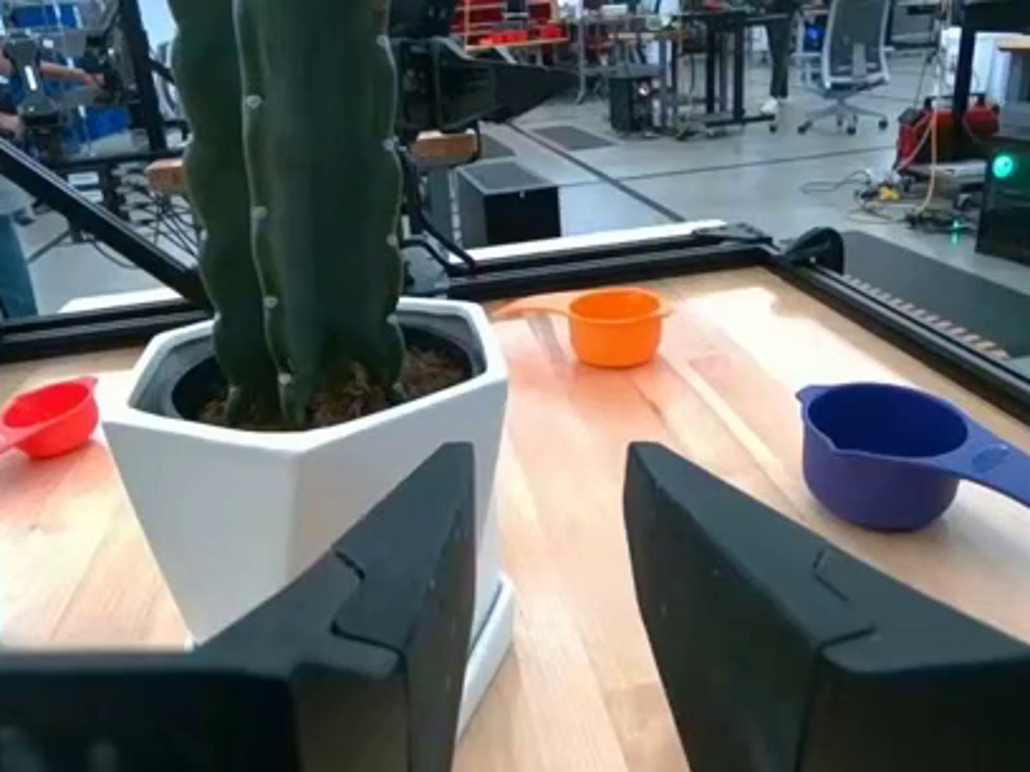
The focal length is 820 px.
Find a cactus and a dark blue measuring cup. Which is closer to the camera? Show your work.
Cactus: pixel (289, 79), depth ≈ 22.6 cm
Dark blue measuring cup: pixel (859, 470), depth ≈ 37.6 cm
Depths: 22.6 < 37.6
Closer to the camera: cactus
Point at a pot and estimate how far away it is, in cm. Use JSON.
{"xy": [248, 498], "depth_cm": 23.7}
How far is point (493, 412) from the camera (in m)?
0.263
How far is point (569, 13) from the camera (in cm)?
543.9
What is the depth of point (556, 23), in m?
5.498
